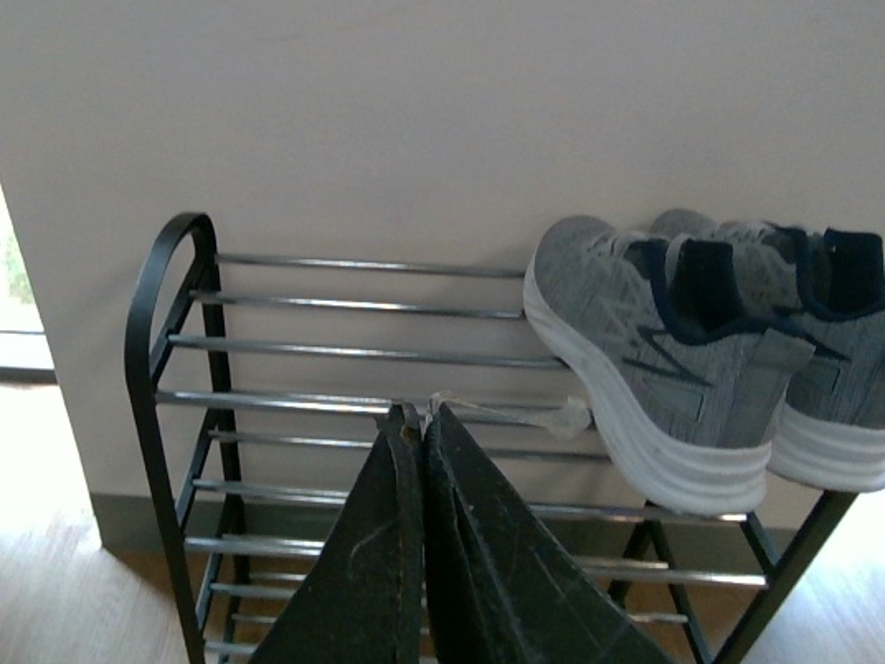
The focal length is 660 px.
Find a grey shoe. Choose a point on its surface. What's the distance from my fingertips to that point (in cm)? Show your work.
Where the fingertips would meet: at (412, 418), depth ≈ 10.2 cm
Grey shoe: at (684, 374), depth ≈ 32.7 cm
Ahead = object depth - fingertip depth = 32.7 - 10.2 = 22.5 cm
Right of the fingertips ≈ 15.6 cm
Down from the fingertips ≈ 2.6 cm
Distance = √(ahead² + right² + down²) = √(22.5² + 15.6² + 2.6²) = 27.5 cm
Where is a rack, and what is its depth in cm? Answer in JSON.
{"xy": [233, 436], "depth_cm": 63.4}
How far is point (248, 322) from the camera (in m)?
0.637
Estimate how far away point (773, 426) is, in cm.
31.6
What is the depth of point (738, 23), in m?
0.483
